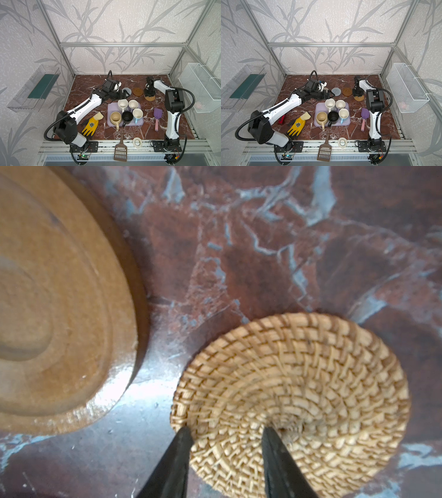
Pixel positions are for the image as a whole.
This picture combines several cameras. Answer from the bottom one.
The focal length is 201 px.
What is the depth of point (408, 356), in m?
0.084
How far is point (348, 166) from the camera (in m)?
0.063
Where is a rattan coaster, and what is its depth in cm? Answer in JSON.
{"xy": [300, 388], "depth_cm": 8.3}
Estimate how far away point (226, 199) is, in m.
0.067
